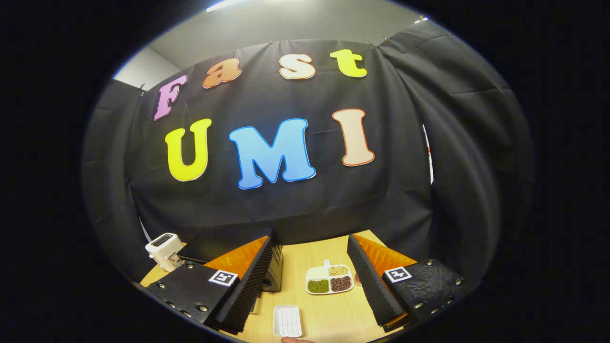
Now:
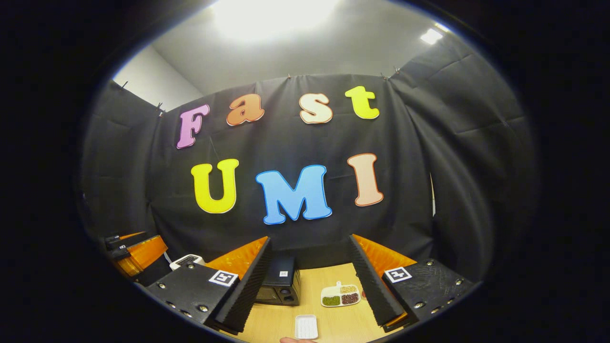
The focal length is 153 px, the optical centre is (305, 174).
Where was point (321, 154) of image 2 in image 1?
[302, 109]
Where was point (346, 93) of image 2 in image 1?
[331, 54]
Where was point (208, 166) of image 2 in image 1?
[181, 131]
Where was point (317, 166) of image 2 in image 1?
[297, 119]
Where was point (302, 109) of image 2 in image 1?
[282, 67]
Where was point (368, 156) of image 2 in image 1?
[355, 111]
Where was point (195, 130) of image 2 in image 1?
[172, 99]
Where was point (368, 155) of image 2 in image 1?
[356, 110]
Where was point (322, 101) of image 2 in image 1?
[304, 60]
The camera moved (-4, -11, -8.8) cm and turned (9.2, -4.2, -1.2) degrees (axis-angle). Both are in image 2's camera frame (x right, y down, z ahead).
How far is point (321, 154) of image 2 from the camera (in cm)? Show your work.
Match in image 1: (302, 109)
Lens distortion: too large to triangulate
Depth by eye ≈ 72.1 cm
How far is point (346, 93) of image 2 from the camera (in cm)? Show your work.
Match in image 1: (331, 54)
Lens distortion: too large to triangulate
Depth by eye ≈ 79.7 cm
